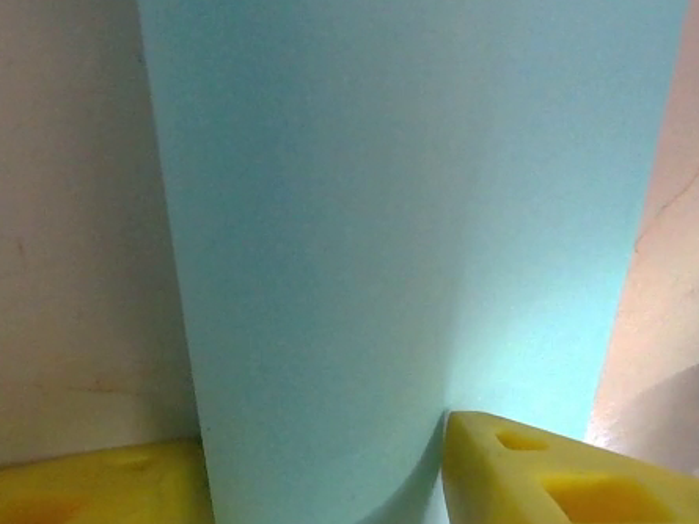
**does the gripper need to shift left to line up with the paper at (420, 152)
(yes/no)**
no

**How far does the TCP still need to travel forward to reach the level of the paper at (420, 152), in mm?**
approx. 7 mm

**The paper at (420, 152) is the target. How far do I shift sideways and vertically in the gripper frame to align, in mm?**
15 mm right; 44 mm up

